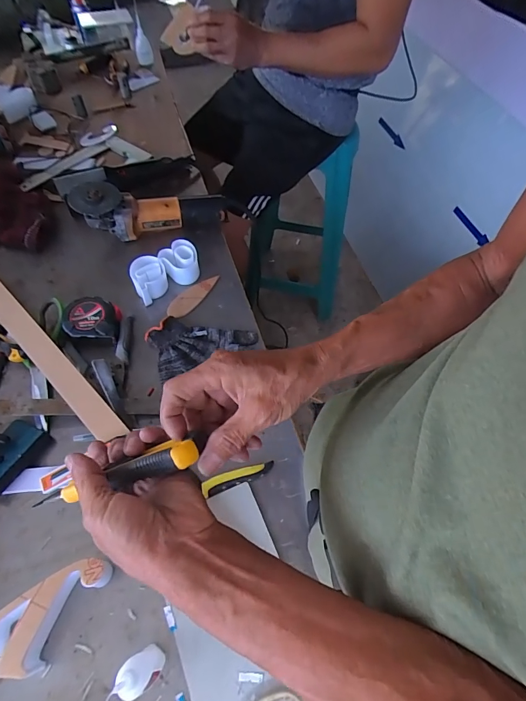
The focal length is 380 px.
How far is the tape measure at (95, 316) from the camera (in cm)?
61.6
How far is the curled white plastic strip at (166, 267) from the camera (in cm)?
67.6
